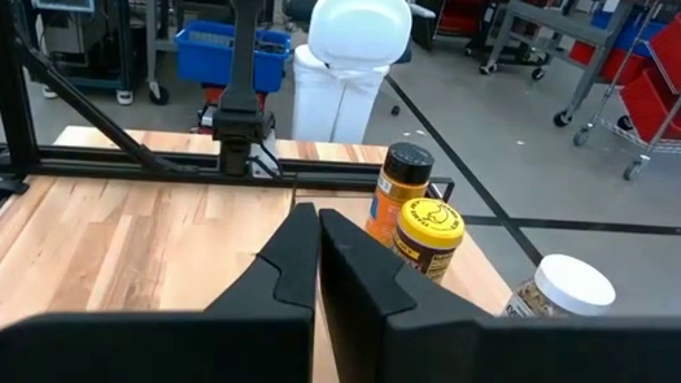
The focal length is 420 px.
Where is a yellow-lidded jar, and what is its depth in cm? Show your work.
Pixel: (430, 222)
Edge pixels: (398, 219), (454, 249)
Size in the image = sqrt((454 - 398)^2 + (249 - 219)^2) = 64 px
Actual size: about 4.5 cm
Depth = focal length * actual size / size in the image = 420 * 4.5 / 64 = 29.5 cm
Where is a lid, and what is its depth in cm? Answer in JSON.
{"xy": [571, 283], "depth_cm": 27.8}
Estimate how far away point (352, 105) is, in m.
2.021
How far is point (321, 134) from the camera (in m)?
2.110
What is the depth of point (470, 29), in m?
4.578
